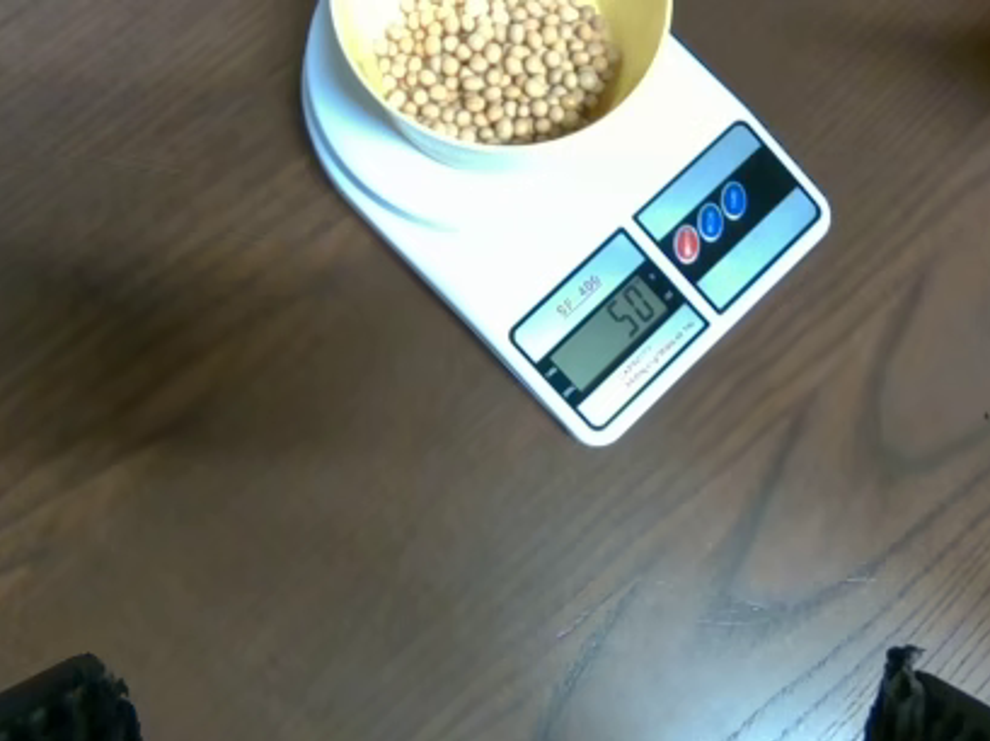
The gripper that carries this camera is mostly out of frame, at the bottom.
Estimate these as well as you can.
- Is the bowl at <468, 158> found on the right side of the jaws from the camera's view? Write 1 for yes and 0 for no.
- 0
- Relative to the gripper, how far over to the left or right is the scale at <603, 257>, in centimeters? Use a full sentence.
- I need to move sideways to line up with the scale at <603, 257>, and the move is 4.1 cm right.
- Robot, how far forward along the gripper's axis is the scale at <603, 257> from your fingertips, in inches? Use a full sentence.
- The remaining forward travel before the fingers are even with the scale at <603, 257> is 10.1 in.
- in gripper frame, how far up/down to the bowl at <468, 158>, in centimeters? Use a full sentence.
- The up/down offset of the bowl at <468, 158> from the tool axis, in gripper coordinates, is 3.8 cm up.
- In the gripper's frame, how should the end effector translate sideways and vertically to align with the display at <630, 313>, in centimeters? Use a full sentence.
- In the gripper's frame, pointing the fingers straight at the display at <630, 313> calls for a shift of 5.2 cm right and 2.6 cm down.
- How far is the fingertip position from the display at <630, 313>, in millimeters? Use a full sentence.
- Measured at the fingertips, my distance to the display at <630, 313> is 253 mm.
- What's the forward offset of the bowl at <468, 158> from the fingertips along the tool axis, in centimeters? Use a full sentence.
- The along-axis distance from the fingertips to the bowl at <468, 158> works out to 22.5 cm.
